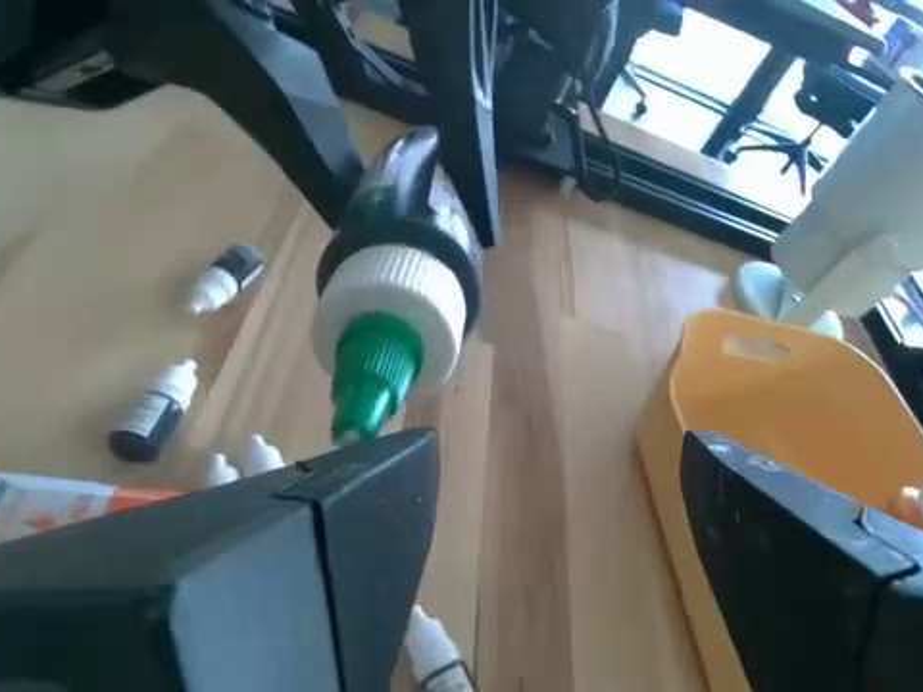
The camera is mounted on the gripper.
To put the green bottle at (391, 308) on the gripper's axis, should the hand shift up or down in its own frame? up
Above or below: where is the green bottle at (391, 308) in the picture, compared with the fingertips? Above.
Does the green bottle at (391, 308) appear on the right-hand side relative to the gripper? No.
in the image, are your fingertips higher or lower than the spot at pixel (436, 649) Higher.
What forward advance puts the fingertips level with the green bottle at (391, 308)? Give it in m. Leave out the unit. 0.008
